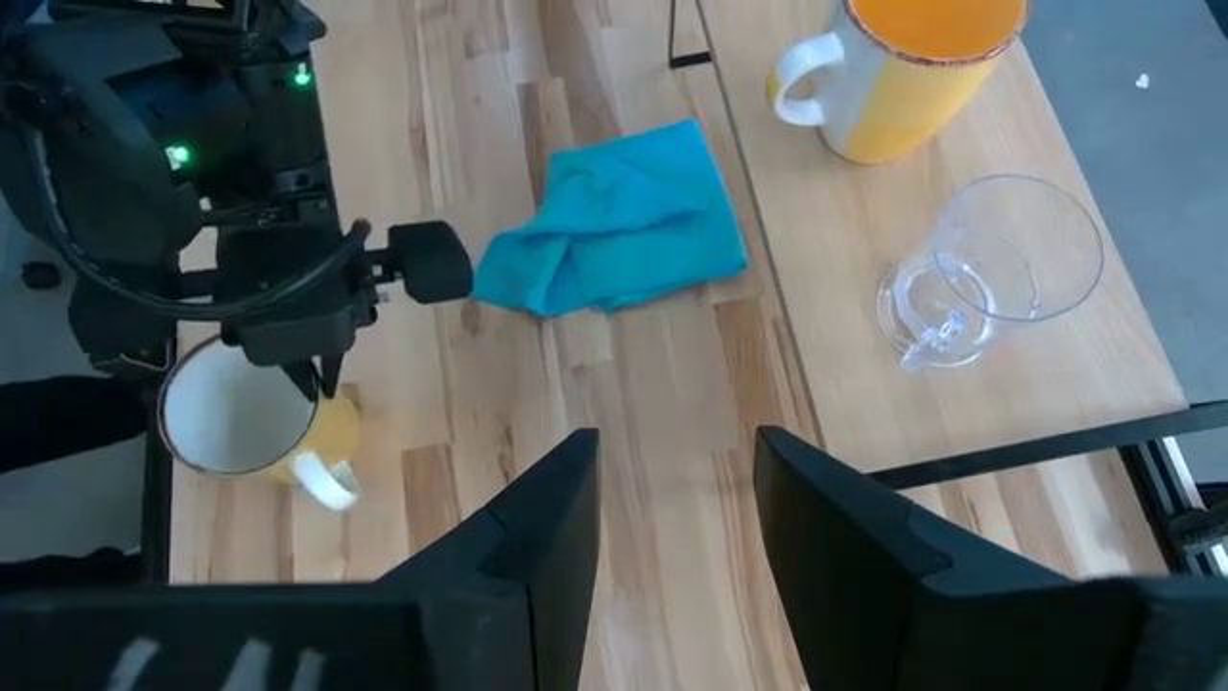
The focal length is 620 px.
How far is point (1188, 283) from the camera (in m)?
1.399
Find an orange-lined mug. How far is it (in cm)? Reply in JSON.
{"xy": [914, 75], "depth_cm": 29.5}
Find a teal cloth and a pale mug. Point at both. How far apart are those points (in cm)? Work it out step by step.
Teal cloth: pixel (634, 237), depth ≈ 52.1 cm
Pale mug: pixel (265, 411), depth ≈ 38.3 cm
Gap across the image ≈ 26.6 cm
Depth gap = 52.1 − 38.3 = 13.8 cm
Straight-line distance = √(gap across the image² + depth gap²) = √(26.6² + 13.8²) = 30.0 cm
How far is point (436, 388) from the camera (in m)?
0.505
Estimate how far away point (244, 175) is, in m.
0.238
